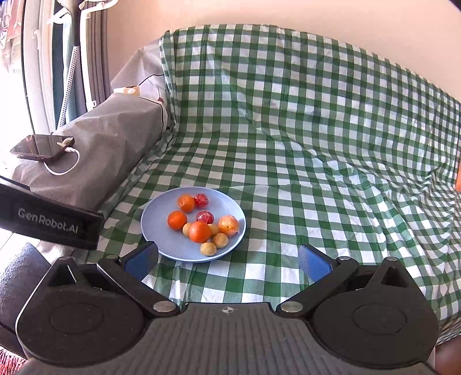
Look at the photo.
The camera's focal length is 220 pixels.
Looking at this photo, what's the depth of the blue plate near (161, 231) in cm? Tell me briefly.
About 38.8 cm from the camera.

Before I pick it up, is the fruit near (202, 223) wider than 2 cm? (Y/N)
Y

need width of the blue plate near (161, 231)
Measure in cm. Tell me briefly.
About 19.8 cm across.

please estimate depth for the fruit near (202, 223)
Measure in cm. Tell me briefly.
It's about 36.4 cm away.

Measure the green checked cloth near (288, 173) to the fruit near (202, 223), straight line. Measure in cm. Tell me briefly.
The distance is about 33.9 cm.

